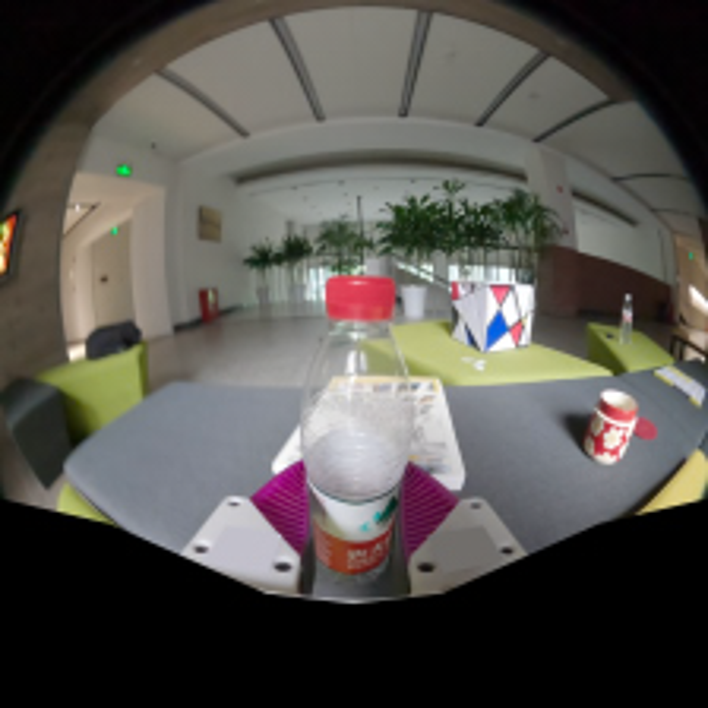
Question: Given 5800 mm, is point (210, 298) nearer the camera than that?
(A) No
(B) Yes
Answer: B

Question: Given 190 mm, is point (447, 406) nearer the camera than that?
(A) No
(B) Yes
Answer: A

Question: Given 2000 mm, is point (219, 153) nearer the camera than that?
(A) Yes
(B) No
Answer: B

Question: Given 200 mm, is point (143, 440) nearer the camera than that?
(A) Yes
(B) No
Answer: B

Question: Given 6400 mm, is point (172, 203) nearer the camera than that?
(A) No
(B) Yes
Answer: B

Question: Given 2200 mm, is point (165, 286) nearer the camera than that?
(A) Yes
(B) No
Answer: B

